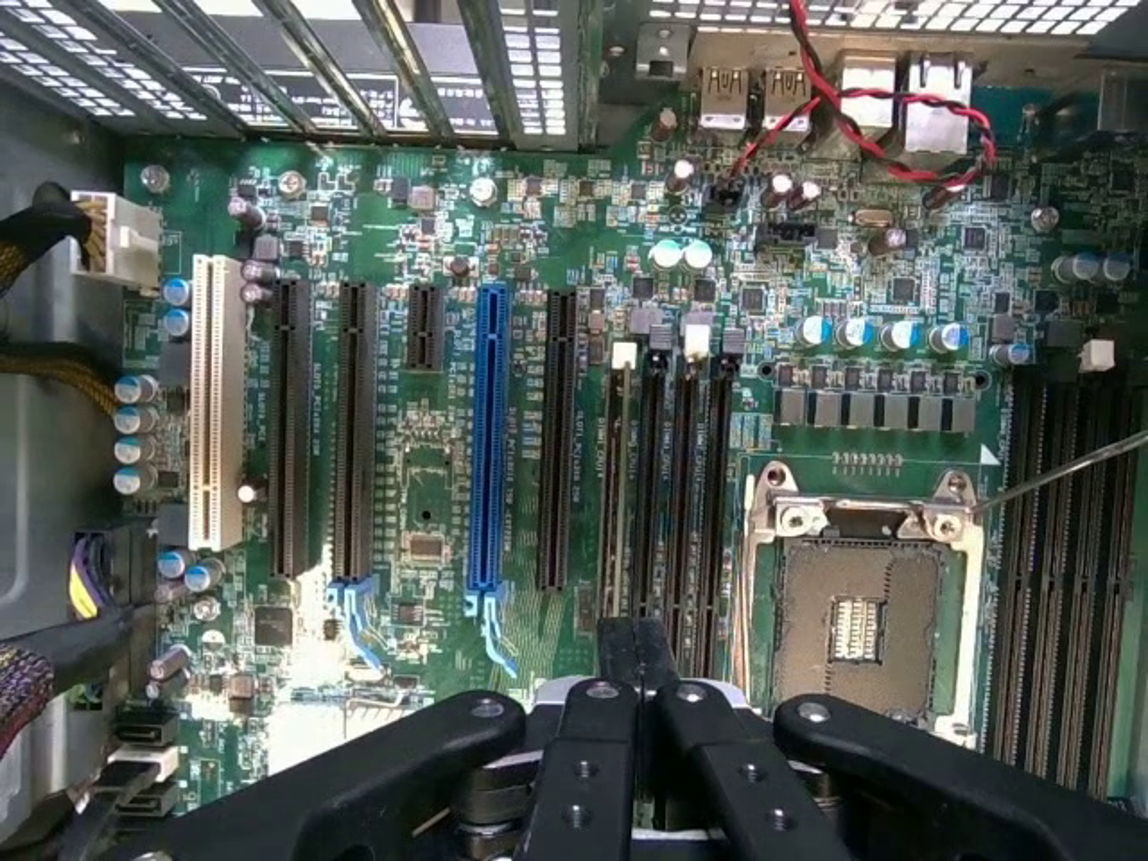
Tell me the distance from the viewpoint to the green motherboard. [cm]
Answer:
20.9
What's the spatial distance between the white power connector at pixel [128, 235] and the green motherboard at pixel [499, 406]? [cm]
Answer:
11.1
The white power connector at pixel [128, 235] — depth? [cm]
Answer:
19.1
